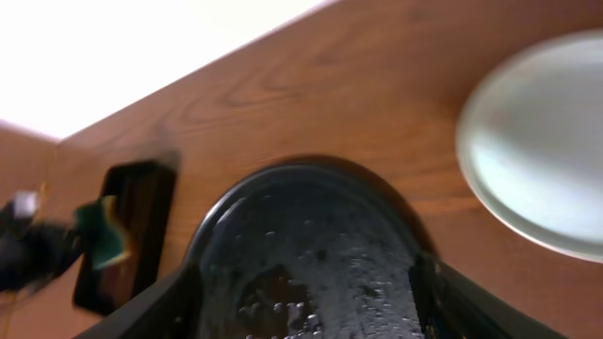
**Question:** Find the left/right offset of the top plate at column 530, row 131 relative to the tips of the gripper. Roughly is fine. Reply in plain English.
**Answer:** Relative to the jaws, the side-to-side position of the top plate at column 530, row 131 is 21 centimetres right.

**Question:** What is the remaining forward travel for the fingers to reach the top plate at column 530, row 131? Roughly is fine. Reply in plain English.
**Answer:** Counting only the direction the gripper points, the top plate at column 530, row 131 is ahead of the jaw tips by 19 centimetres.

